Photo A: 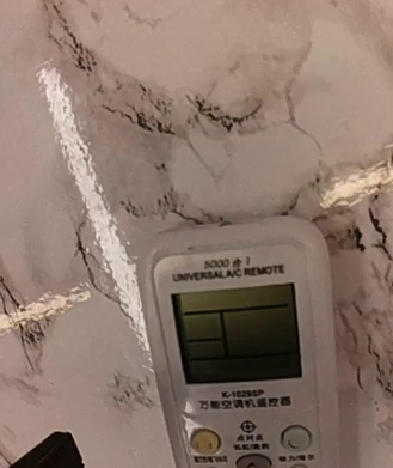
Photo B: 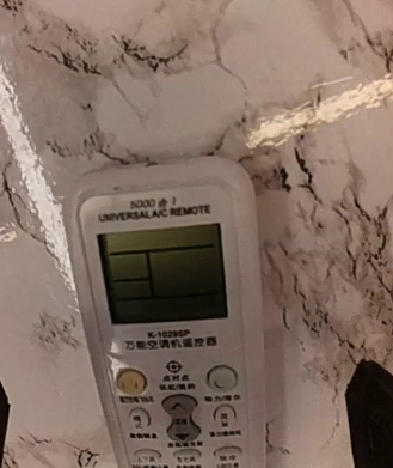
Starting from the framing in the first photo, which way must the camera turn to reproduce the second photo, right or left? right
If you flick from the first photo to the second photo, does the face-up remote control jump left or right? left
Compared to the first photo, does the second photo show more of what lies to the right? yes
